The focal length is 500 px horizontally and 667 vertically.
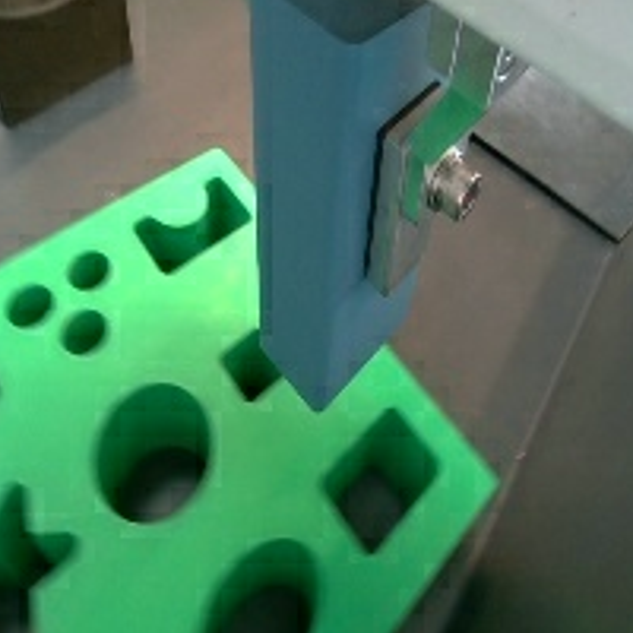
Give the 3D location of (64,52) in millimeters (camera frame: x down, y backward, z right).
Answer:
(-160, -394, -203)

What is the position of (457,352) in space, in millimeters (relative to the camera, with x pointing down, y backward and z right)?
(18, -333, 95)

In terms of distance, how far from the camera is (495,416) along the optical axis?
1.027 feet

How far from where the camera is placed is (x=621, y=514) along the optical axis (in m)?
0.196

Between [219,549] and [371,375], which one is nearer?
[219,549]

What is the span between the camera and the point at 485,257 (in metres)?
0.380

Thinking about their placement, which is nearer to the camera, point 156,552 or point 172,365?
point 156,552

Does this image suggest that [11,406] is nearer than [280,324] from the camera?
No

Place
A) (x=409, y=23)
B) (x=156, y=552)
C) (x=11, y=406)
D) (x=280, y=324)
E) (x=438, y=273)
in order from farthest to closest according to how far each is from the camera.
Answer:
(x=438, y=273) > (x=11, y=406) > (x=156, y=552) > (x=280, y=324) > (x=409, y=23)

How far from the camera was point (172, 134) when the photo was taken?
406 mm

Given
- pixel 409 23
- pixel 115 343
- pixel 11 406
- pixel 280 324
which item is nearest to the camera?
pixel 409 23

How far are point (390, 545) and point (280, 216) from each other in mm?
133

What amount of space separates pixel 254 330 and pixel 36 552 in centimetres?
13.1

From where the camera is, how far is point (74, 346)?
255 mm

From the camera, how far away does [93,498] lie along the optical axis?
0.209 m

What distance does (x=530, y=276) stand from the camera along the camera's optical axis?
0.375 m

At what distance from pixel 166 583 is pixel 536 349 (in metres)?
0.265

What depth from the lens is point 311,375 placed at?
159mm

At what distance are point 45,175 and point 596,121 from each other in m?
0.491

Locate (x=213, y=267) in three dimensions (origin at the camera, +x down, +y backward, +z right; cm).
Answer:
(-2.1, -27.7, -5.7)

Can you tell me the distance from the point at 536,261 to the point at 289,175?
1.047ft

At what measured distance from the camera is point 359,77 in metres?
0.096

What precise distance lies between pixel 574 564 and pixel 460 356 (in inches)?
5.59
